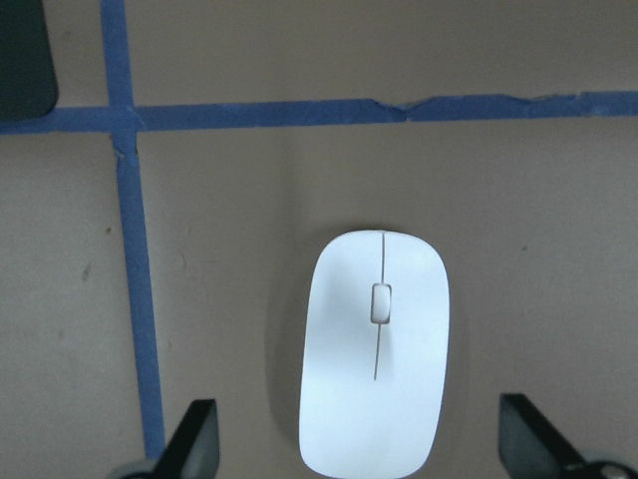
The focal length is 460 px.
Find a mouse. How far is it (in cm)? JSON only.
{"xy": [377, 319], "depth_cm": 18.5}
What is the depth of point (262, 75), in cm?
18.7
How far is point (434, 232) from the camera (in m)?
0.199
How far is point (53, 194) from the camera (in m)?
0.195
